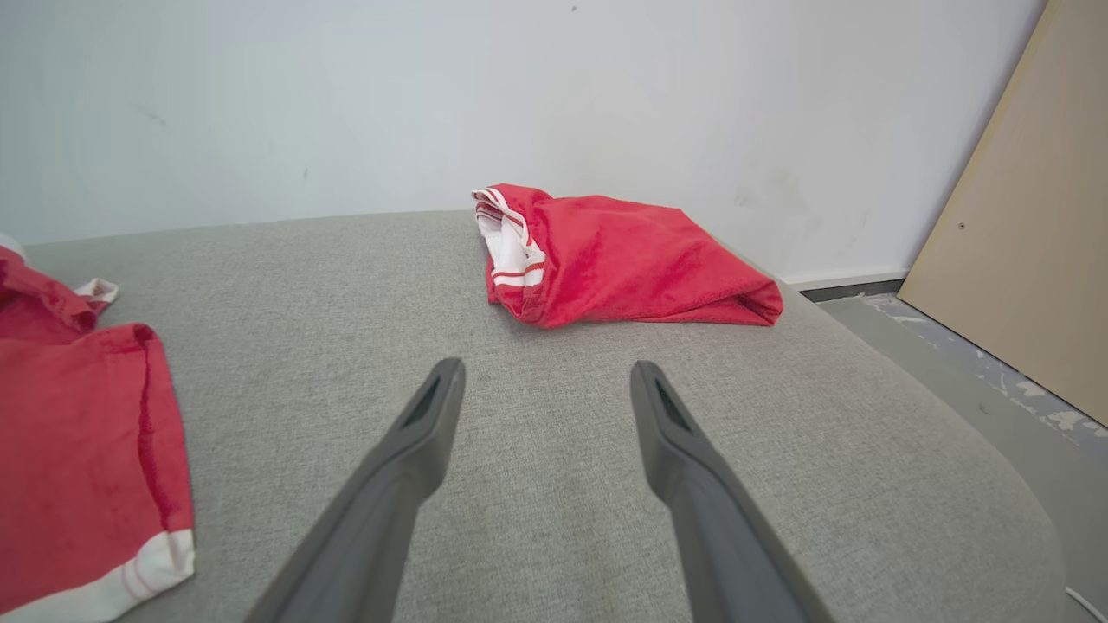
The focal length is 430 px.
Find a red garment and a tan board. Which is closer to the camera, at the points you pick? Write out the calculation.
Red garment: at (598, 258), depth ~ 30.3 cm
Tan board: at (1009, 271), depth ~ 83.9 cm
Depths: 30.3 < 83.9
Answer: red garment
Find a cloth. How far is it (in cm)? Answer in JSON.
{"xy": [93, 465], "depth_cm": 17.1}
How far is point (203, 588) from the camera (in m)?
0.149
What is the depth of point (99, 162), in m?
0.512
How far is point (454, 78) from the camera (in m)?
0.566
